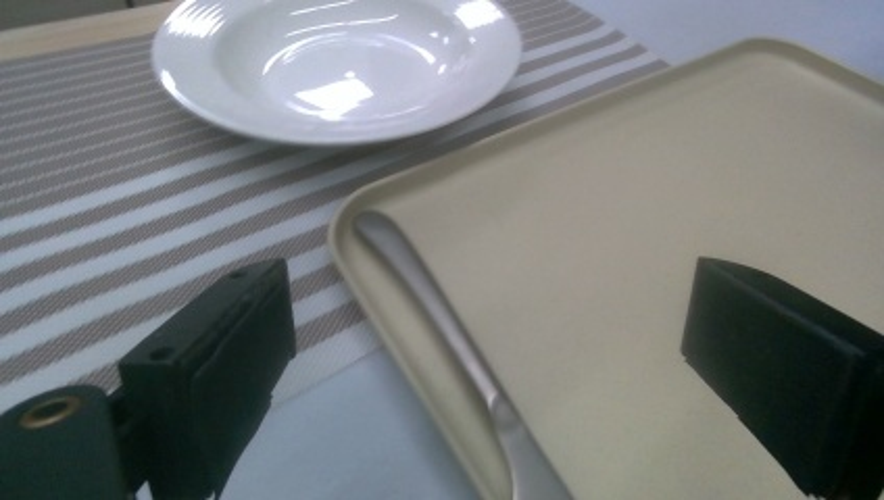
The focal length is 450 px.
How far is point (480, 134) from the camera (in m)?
0.268
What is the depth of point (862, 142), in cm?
29.1
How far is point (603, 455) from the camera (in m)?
0.164
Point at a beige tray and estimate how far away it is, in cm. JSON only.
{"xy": [716, 161], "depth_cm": 26.6}
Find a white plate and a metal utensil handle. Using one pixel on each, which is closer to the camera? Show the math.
White plate: at (303, 71), depth ≈ 29.0 cm
Metal utensil handle: at (372, 232), depth ≈ 21.2 cm
Compare the depths: 21.2 < 29.0
Closer: metal utensil handle
